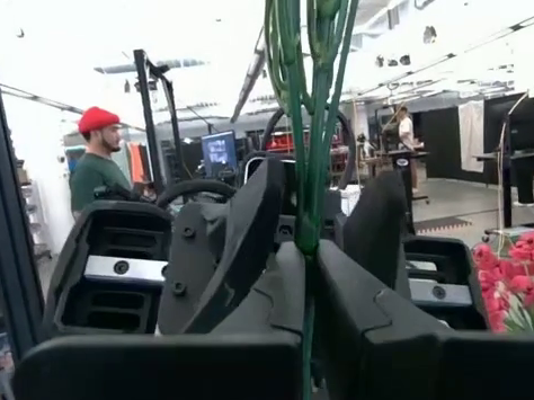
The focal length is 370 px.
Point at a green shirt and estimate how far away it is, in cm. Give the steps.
Position in the image: (97, 172)
Opposite edges: (70, 188), (117, 166)
Size in pixels = √((117 - 70)² + (188 - 166)²) = 52 px
Real size ≈ 26.5 cm
Distance = focal length × real size / size in pixels = 370 × 26.5 / 52 = 188.6 cm
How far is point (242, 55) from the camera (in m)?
4.666
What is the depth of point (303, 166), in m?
0.105
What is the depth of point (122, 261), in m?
0.165
